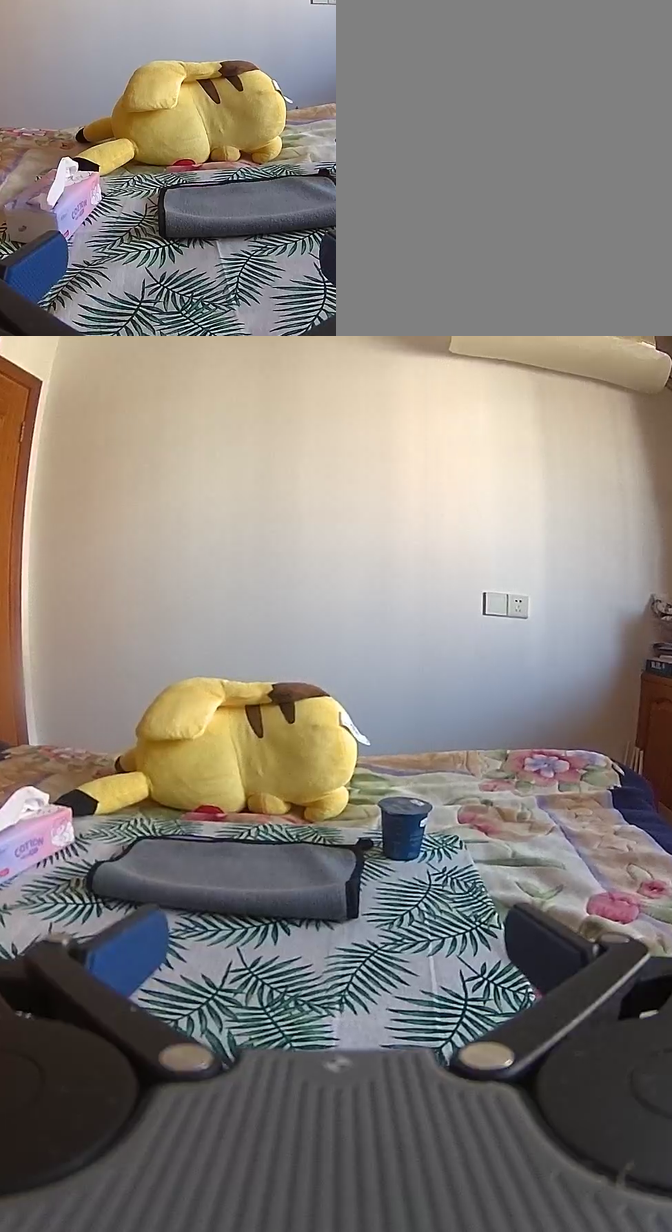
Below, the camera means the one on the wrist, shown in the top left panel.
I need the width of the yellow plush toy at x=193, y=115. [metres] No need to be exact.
approx. 0.21 m

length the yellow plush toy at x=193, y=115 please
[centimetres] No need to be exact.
approx. 37 cm

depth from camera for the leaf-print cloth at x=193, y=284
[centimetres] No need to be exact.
approx. 40 cm

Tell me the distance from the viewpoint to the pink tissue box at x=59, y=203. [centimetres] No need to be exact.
approx. 49 cm

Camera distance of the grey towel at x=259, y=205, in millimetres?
approx. 555 mm

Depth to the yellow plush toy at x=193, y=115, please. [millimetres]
approx. 811 mm

